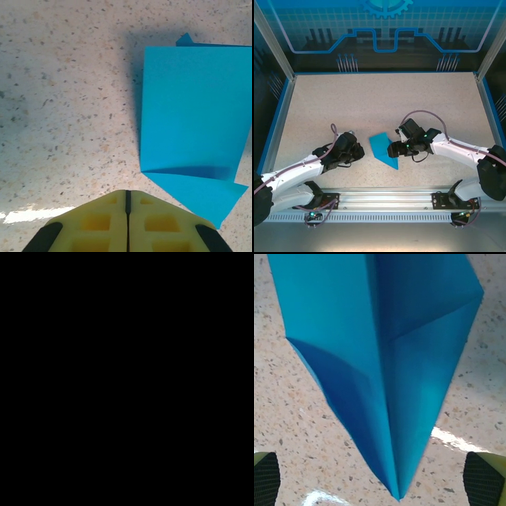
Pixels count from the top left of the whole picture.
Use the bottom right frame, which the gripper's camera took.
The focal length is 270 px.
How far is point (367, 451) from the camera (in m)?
0.167
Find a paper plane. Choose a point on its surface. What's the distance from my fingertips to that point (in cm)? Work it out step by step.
Where the fingertips would meet: at (371, 465), depth ≈ 9.3 cm
Paper plane: at (381, 335), depth ≈ 14.3 cm
Forward = object depth - fingertip depth = 14.3 - 9.3 = 5.0 cm
Right of the fingertips ≈ 0.6 cm
Down from the fingertips ≈ -5.0 cm
Distance = √(forward² + right² + down²) = √(5.0² + 0.6² + (-5.0)²) = 7.1 cm
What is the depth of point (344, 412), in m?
0.170
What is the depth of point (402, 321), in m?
0.141
